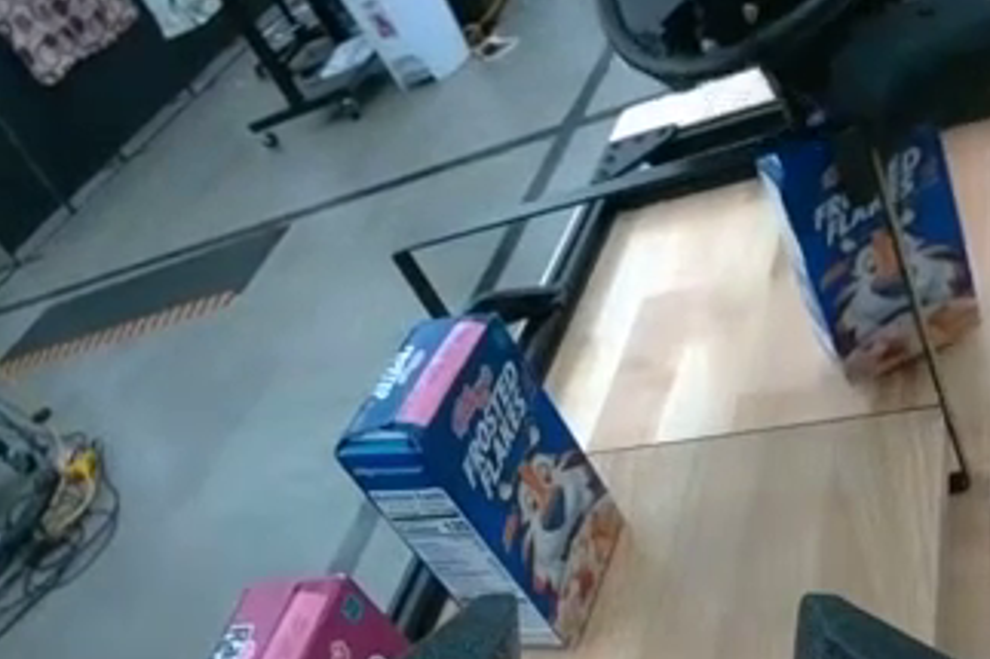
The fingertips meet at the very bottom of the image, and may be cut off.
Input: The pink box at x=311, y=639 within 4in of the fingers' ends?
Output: No.
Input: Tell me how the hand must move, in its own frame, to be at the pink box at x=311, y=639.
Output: 3.4in left; 3.6in down; 6.1in forward.
